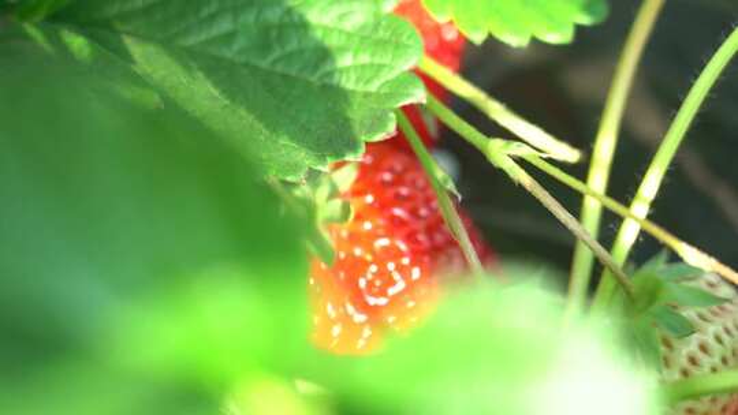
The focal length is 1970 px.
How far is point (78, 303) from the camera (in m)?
0.15
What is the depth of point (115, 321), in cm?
15.2
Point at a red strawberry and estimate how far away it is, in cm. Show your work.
Position in the image: (384, 257)
Opposite edges: (346, 352), (417, 161)
Span in pixels = √((417 − 346)² + (352 − 161)²) = 204 px
Real span ≈ 3.6 cm
Distance from the camera = focal length × real span / span in pixels = 1970 × 3.6 / 204 = 34.8 cm
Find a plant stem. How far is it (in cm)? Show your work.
Position in the image: (528, 186)
Opposite edges: (429, 96), (632, 284)
Span in pixels = √((632 − 429)² + (284 − 96)²) = 277 px
Real span ≈ 3.9 cm
Distance from the camera = focal length × real span / span in pixels = 1970 × 3.9 / 277 = 27.7 cm
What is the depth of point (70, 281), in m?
0.15
